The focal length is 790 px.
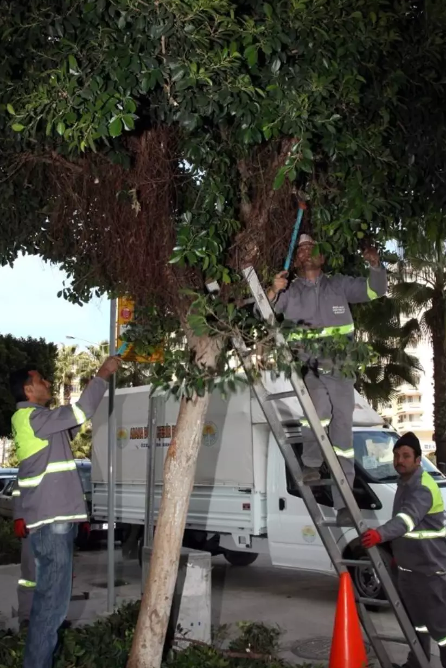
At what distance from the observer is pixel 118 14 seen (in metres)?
3.82

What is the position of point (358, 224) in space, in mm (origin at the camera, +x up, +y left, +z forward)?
(595, -737, 4269)

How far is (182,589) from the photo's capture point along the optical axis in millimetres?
6017

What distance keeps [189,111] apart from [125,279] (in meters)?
1.53

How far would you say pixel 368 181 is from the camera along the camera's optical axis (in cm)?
425

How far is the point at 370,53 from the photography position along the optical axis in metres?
4.16

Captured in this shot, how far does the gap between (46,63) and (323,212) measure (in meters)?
1.71

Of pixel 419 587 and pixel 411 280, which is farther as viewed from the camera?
pixel 411 280

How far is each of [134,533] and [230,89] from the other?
10074 millimetres

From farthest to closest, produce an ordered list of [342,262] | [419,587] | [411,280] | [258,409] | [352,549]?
[411,280] → [258,409] → [352,549] → [419,587] → [342,262]

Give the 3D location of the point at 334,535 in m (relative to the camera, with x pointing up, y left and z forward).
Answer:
(-2.33, -1.29, 9.06)

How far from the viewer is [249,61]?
3867mm

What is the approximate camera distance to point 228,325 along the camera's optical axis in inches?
177

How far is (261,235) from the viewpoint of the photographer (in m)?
4.75

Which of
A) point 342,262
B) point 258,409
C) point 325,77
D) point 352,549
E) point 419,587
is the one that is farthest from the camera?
point 258,409

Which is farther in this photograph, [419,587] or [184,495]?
[419,587]

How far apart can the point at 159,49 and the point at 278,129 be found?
27.7 inches

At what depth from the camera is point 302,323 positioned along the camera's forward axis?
16.1 ft

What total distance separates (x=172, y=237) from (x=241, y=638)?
138 inches

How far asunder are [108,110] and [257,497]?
7120mm

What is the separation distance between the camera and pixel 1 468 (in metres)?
31.6

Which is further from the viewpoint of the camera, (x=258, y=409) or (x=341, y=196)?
(x=258, y=409)

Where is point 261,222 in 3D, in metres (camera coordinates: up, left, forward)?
(0.67, -0.23, 4.73)
